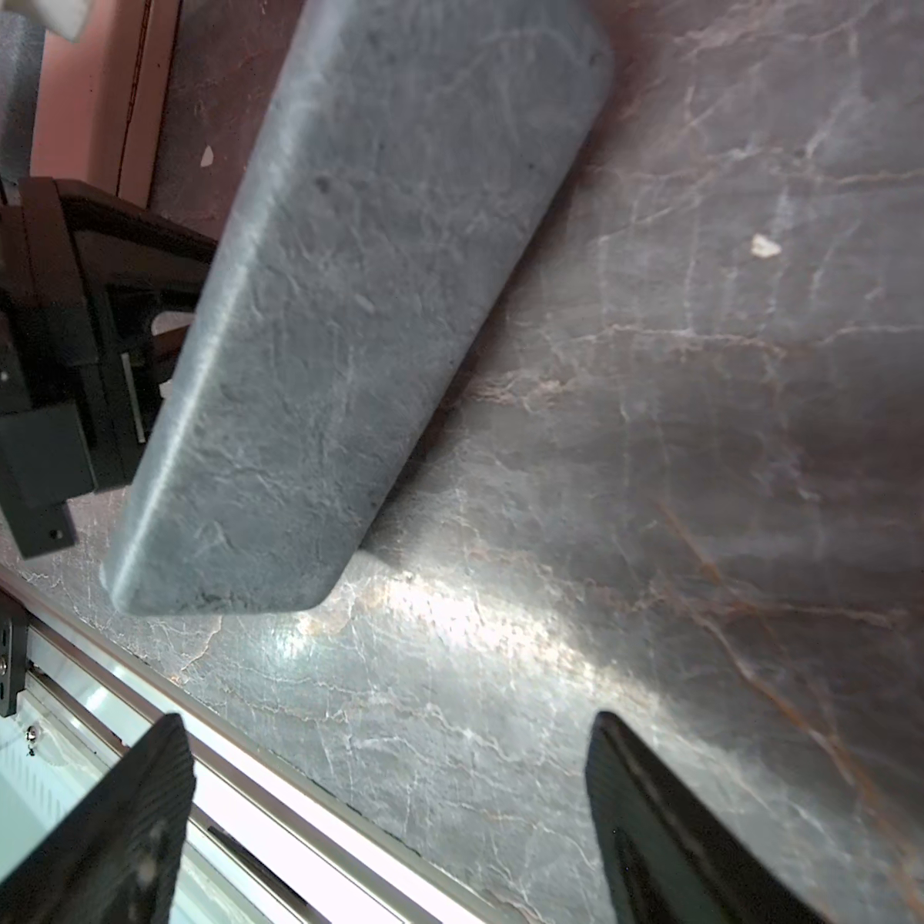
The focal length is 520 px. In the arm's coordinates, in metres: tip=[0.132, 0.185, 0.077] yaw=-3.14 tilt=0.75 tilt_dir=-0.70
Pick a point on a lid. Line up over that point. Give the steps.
Lid: pixel (359, 319)
Where the gripper would land: (530, 636)
Offset right in the picture ≈ -0.023 m
Offset up in the picture ≈ 0.081 m
Picture right, in the arm's axes = (cos(yaw), sin(yaw)) = (cos(-3.14), sin(-3.14)) = (-1.000, -0.002)
Picture up, in the arm's axes = (-sin(yaw), cos(yaw)) = (0.002, -1.000)
Move = offset right · picture right + offset up · picture up = -0.023 · (-1.000, -0.002) + 0.081 · (0.002, -1.000) = (0.023, -0.081) m
Target = tip + move = (0.132, 0.185) + (0.023, -0.081) = (0.155, 0.104) m
Distance to move = √(0.023² + (-0.081)²) = 0.084 m
Lined up already (within 0.02 m)? 0.084 ≥ 0.02, so no
